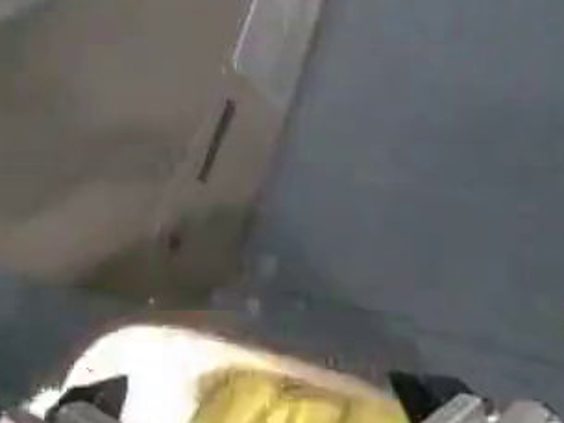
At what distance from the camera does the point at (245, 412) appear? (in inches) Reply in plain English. Measured from the camera, the point at (245, 412) is 17.8 inches away.
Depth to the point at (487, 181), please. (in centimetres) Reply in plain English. The distance between the lens and the point at (487, 181) is 54.0 centimetres.
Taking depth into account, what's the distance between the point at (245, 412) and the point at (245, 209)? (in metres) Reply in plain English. The distance separating the point at (245, 412) and the point at (245, 209) is roughly 0.225 metres.
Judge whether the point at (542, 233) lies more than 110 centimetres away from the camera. no
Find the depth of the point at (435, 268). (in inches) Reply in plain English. The point at (435, 268) has a depth from the camera of 21.1 inches.
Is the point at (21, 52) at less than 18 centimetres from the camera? no
